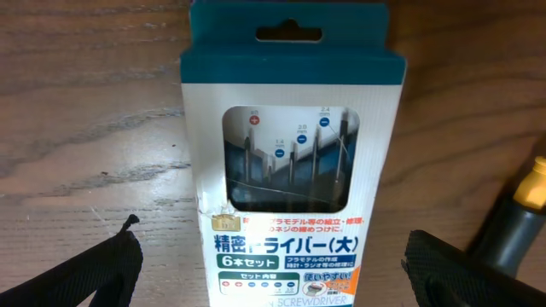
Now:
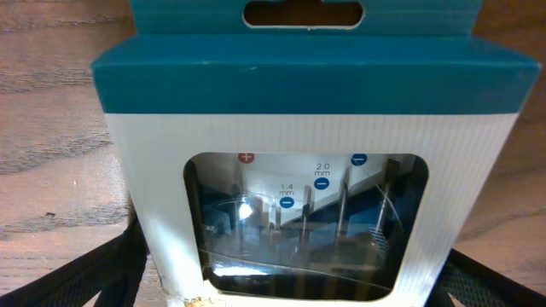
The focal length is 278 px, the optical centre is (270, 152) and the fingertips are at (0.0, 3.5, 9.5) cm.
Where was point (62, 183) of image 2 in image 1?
[116, 149]
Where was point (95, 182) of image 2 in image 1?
[140, 147]
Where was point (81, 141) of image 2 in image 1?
[134, 117]
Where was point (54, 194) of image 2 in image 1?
[109, 157]
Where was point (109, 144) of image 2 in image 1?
[152, 119]
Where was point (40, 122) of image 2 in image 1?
[109, 105]
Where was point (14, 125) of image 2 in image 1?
[92, 108]
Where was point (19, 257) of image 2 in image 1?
[76, 210]
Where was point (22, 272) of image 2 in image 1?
[76, 223]
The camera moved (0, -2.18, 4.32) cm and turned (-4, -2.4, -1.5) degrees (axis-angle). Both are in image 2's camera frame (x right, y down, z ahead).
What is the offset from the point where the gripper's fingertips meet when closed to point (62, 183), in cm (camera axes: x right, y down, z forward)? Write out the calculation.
Match in image 1: (116, 149)
Lens distortion: small
With the camera's turn undone = (116, 149) rotated by (4, 2.4, 1.5) degrees = (131, 126)
Parallax in x = 131 - 62 = 69 px
Pixels from centre = 131 - 270 = -139 px
Depth = (focal length · move right - pixels from centre · move ahead) / parallax = (278 · 0 - (-139) · 4.32) / 69 = (0 - (-600.48)) / 69 = 600.48 / 69 = 8.7 cm
Right of the camera = (x - centre x) · depth / focal length = (62 - 270) · 8.7 / 278 = -6.5 cm
Down from the camera = (y - centre y) · depth / focal length = (183 - 152) · 8.7 / 278 = 1.0 cm
From the fingertips = (right, down, depth) - fingertips = (-6.5, 1.0, 8.7) - (0.0, 3.5, 9.5) = (-6.5, -2.5, -0.8) cm
Between the fingers? no
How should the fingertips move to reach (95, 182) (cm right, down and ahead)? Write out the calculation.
Match in image 1: (140, 147)
Lens distortion: small
With the camera's turn undone = (140, 147) rotated by (4, 2.4, 1.5) degrees = (154, 125)
Parallax in x = 154 - 95 = 59 px
Pixels from centre = 154 - 270 = -116 px
Depth = (focal length · move right - pixels from centre · move ahead) / parallax = (278 · 0 - (-116) · 4.32) / 59 = (0 - (-501.12)) / 59 = 501.12 / 59 = 8.5 cm
Right of the camera = (x - centre x) · depth / focal length = (95 - 270) · 8.5 / 278 = -5.4 cm
Down from the camera = (y - centre y) · depth / focal length = (182 - 152) · 8.5 / 278 = 0.9 cm
From the fingertips = (right, down, depth) - fingertips = (-5.4, 0.9, 8.5) - (0.0, 3.5, 9.5) = (-5.4, -2.6, -1.0) cm
Between the fingers? no
